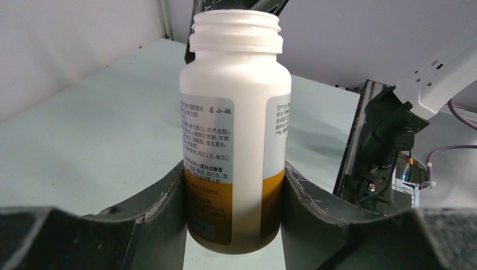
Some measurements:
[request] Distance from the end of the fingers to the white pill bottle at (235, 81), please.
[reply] 72 mm
